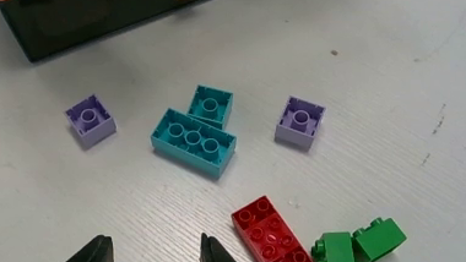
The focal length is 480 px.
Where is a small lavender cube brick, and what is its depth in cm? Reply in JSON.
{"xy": [92, 123], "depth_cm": 40.9}
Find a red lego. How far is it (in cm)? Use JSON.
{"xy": [280, 255], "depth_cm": 35.4}
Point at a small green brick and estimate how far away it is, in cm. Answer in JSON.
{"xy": [331, 251], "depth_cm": 34.0}
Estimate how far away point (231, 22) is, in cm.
46.5
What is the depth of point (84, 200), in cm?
40.3
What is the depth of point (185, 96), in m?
0.44
